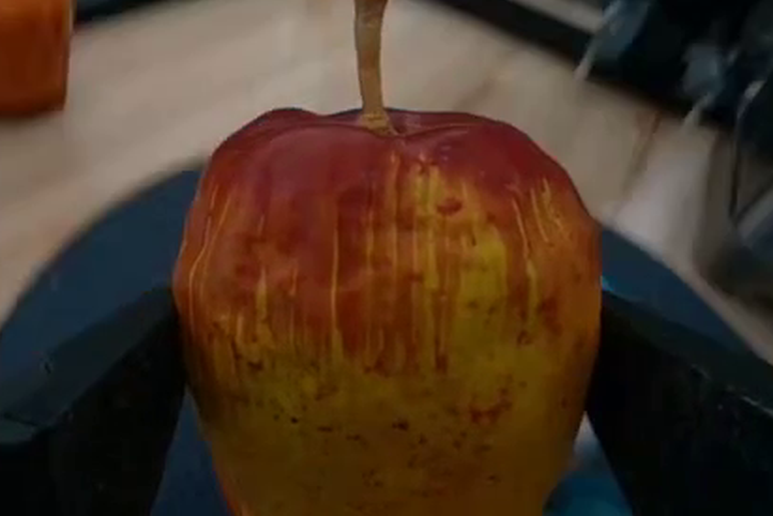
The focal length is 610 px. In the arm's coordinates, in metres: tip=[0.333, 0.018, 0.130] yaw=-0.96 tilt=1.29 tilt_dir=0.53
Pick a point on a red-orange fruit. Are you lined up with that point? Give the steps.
Red-orange fruit: pixel (389, 321)
Spot straight below the gripper: (392, 319)
Gap right in the picture ≈ -0.008 m
Gap up in the picture ≈ -0.022 m
Picture right, in the arm's axes = (cos(yaw), sin(yaw)) = (cos(-0.96), sin(-0.96)) = (0.574, -0.819)
Picture up, in the arm's axes = (-sin(yaw), cos(yaw)) = (0.819, 0.574)
Move = gap right · picture right + gap up · picture up = -0.008 · (0.574, -0.819) + (-0.022) · (0.819, 0.574) = (-0.023, -0.006) m
Goal = tip + move = (0.333, 0.018) + (-0.023, -0.006) = (0.310, 0.012) m
Length of the move = √((-0.023)² + (-0.006)²) = 0.024 m
Lined up (within 0.02 m)? 0.024 ≥ 0.02, so no
